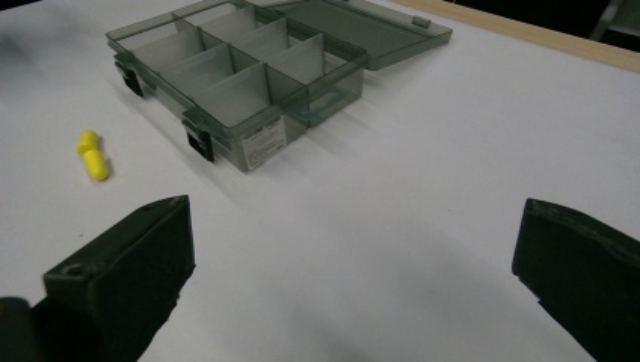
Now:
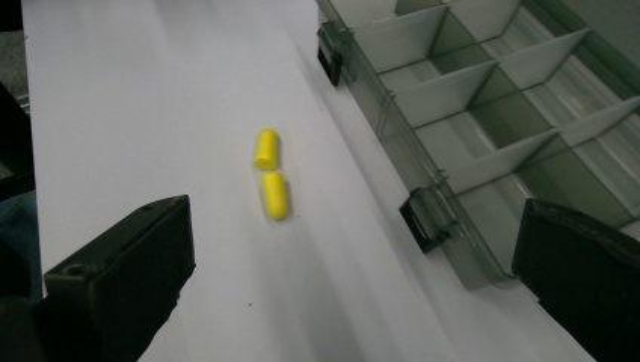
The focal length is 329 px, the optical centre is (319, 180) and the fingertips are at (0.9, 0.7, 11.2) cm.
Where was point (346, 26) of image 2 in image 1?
[128, 50]
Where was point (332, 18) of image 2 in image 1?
[121, 51]
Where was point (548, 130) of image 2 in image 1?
[257, 62]
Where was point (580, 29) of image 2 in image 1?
[279, 18]
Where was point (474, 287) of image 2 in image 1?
[246, 168]
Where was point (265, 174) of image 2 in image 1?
[85, 154]
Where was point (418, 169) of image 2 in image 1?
[181, 107]
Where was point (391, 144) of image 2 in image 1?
[176, 109]
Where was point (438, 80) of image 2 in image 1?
[190, 60]
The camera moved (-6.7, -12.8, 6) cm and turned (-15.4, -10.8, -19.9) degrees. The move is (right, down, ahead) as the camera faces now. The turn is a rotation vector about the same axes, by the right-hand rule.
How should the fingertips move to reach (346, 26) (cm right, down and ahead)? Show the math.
Match in image 1: (128, 50)
Lens distortion: small
With the camera's turn undone = (128, 50) rotated by (15.4, 10.8, 19.9) degrees = (252, -106)
Parallax in y = -106 - 26 = -132 px
Pixels from centre = -106 - 180 = -286 px
Depth = (focal length * move down - pixels from centre * move ahead) / parallax = (329 * (-12.8) - (-286) * 6) / (-132) = (-4211.2 - (-1716)) / (-132) = -2495.2 / (-132) = 18.9 cm
Right of the camera = (x - centre x) * depth / focal length = (346 - 319) * 18.9 / 329 = 1.6 cm
Down from the camera = (y - centre y) * depth / focal length = (26 - 180) * 18.9 / 329 = -8.8 cm
Offset = (right, down, depth) - fingertips = (1.6, -8.8, 18.9) - (0.9, 0.7, 11.2) = (0.7, -9.5, 7.7) cm
Between the fingers? no
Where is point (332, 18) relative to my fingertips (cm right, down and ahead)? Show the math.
Match in image 1: (121, 51)
Lens distortion: small
With the camera's turn undone = (121, 51) rotated by (15.4, 10.8, 19.9) degrees = (244, -107)
Parallax in y = -107 - 18 = -125 px
Pixels from centre = -107 - 180 = -287 px
Depth = (focal length * move down - pixels from centre * move ahead) / parallax = (329 * (-12.8) - (-287) * 6) / (-125) = (-4211.2 - (-1722)) / (-125) = -2489.2 / (-125) = 19.9 cm
Right of the camera = (x - centre x) * depth / focal length = (332 - 319) * 19.9 / 329 = 0.8 cm
Down from the camera = (y - centre y) * depth / focal length = (18 - 180) * 19.9 / 329 = -9.8 cm
Offset = (right, down, depth) - fingertips = (0.8, -9.8, 19.9) - (0.9, 0.7, 11.2) = (-0.1, -10.5, 8.7) cm
Between the fingers? no
